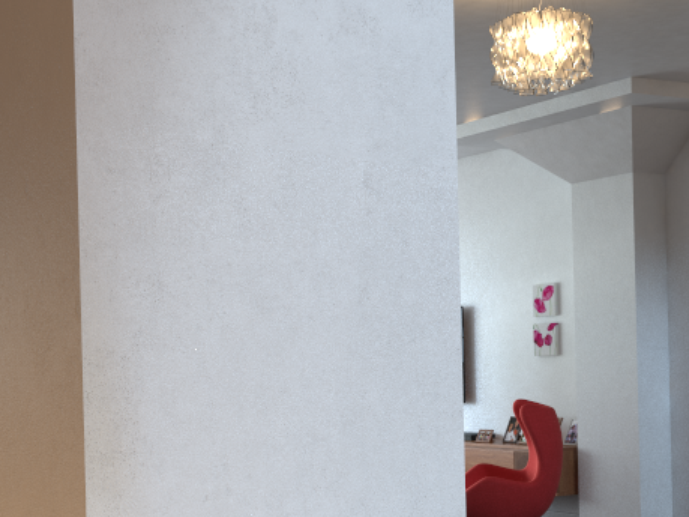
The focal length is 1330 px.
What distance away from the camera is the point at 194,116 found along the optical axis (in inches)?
69.6

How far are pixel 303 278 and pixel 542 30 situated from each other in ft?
14.5

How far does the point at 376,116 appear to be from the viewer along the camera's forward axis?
6.33 ft

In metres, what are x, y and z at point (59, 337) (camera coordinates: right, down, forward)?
(-0.37, 0.10, 1.72)

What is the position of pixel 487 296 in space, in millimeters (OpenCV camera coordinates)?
(1170, 325, 11207)

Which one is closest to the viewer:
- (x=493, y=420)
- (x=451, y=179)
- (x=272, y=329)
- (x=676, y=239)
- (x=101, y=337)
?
(x=101, y=337)

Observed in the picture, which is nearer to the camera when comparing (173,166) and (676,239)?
(173,166)

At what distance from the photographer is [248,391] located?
178 cm

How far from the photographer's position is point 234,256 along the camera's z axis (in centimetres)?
178

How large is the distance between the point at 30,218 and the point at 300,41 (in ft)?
1.46

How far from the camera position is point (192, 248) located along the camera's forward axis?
69.0 inches

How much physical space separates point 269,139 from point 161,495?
0.50 m

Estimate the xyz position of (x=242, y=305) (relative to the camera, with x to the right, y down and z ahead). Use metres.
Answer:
(-0.14, 0.06, 1.78)

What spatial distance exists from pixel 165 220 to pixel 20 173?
0.26 metres

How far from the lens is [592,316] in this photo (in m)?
9.76

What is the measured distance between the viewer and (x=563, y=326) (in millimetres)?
10432

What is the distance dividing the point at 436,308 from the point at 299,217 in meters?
0.26

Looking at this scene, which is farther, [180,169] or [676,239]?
[676,239]

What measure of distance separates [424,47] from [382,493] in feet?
2.12

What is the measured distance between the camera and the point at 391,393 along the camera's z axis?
6.25ft

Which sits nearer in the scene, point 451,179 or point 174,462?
point 174,462

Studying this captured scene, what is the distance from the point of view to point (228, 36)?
1.81 metres

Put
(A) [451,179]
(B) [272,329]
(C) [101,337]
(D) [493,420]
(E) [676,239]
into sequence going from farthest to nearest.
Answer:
1. (D) [493,420]
2. (E) [676,239]
3. (A) [451,179]
4. (B) [272,329]
5. (C) [101,337]
